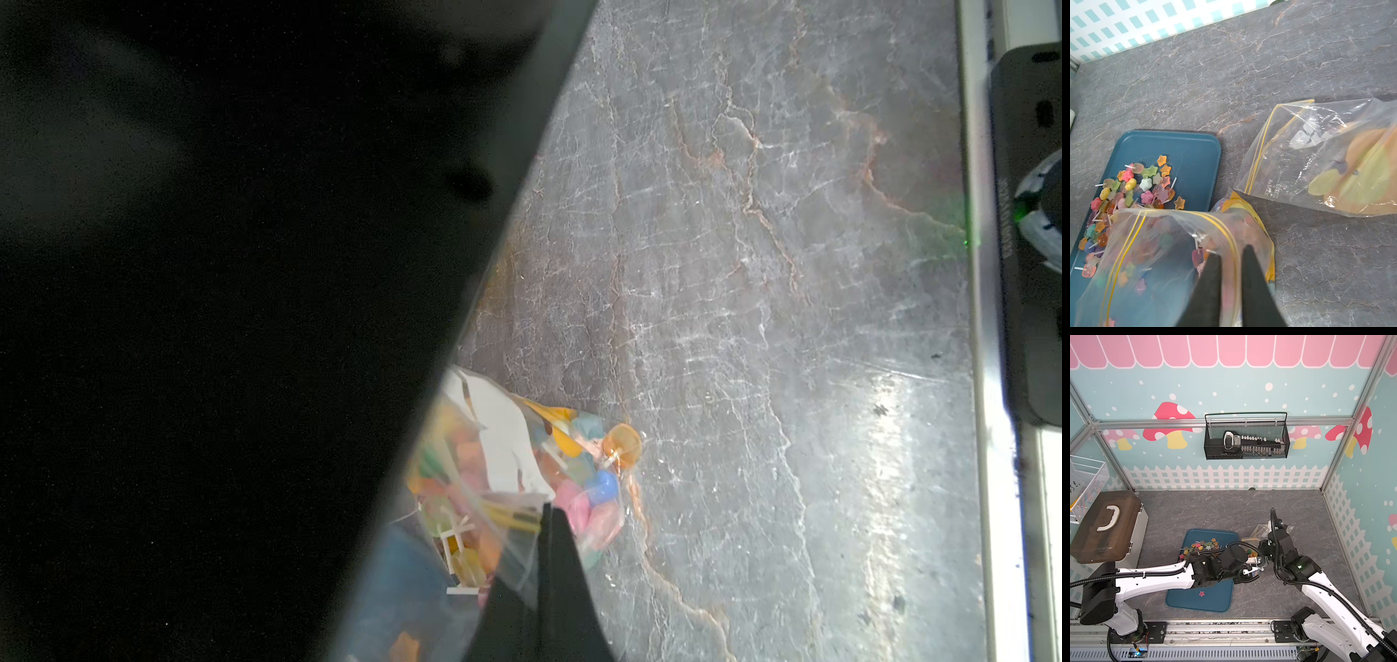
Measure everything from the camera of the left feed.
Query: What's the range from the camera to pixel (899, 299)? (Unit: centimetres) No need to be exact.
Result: 20
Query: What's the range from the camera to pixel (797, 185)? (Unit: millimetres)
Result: 236
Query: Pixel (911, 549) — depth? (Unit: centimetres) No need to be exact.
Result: 18
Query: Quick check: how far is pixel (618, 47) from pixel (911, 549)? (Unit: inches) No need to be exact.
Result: 15
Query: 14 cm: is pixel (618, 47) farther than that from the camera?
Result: Yes
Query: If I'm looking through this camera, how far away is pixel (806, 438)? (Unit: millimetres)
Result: 202
